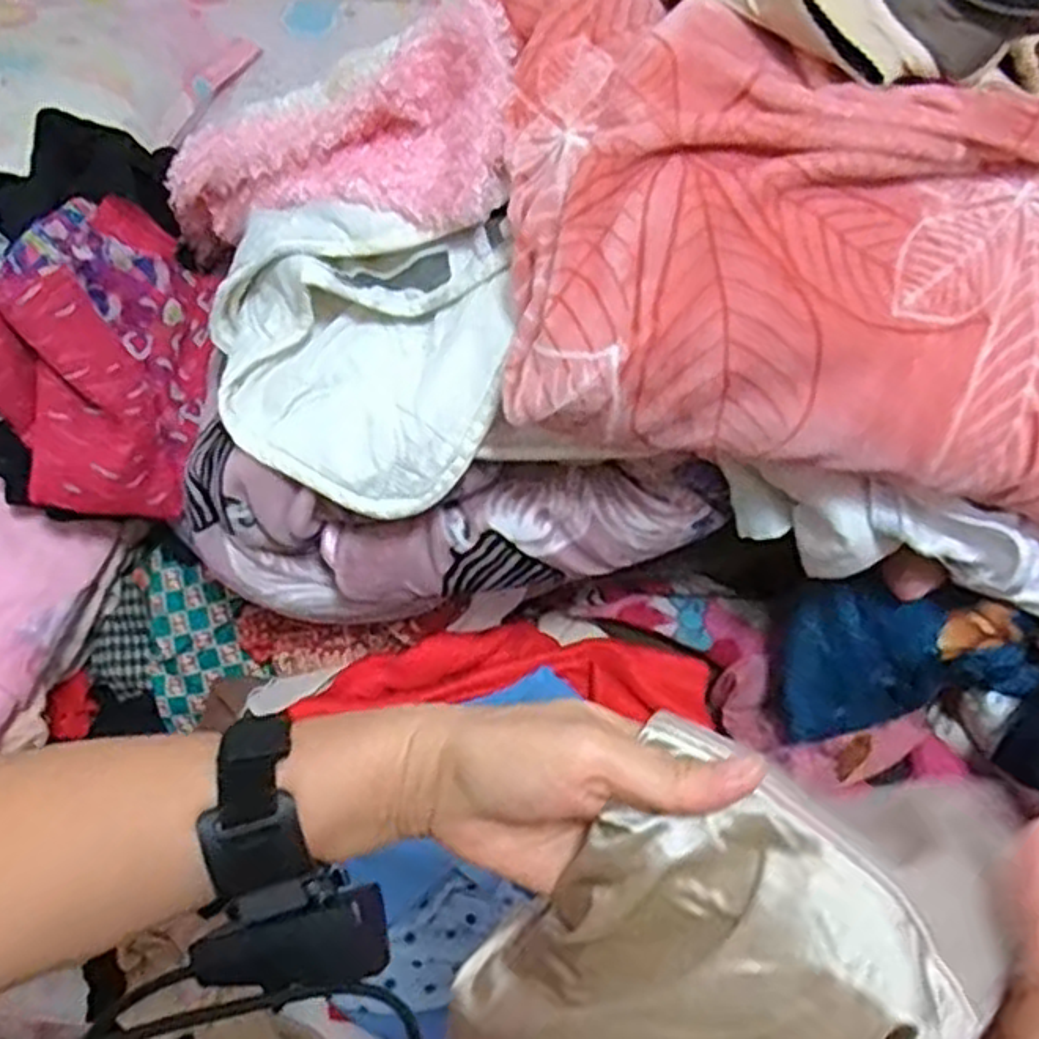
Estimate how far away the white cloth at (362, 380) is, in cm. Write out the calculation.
Endpoints: (366, 206), (366, 517)
Physical size ≈ 19.4 cm
Size in the image = 517 − 206 = 311 px
Focal length ≈ 940 px
Distance = focal length × physical size / size in the image = 940 × 19.4 / 311 = 58.6 cm
